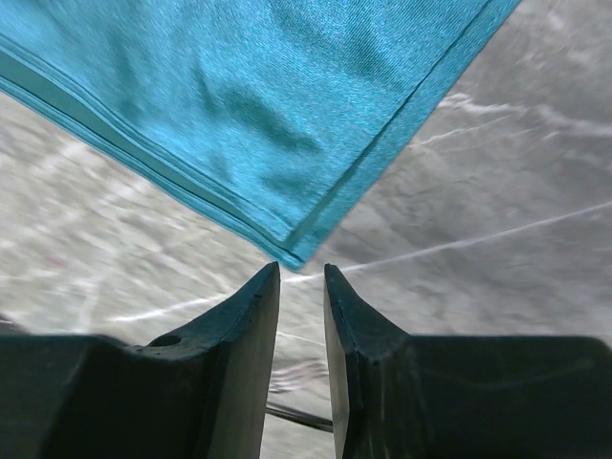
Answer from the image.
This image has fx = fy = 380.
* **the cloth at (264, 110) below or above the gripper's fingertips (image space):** above
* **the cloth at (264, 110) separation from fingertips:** 6.4 cm
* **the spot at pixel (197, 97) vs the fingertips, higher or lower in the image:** higher
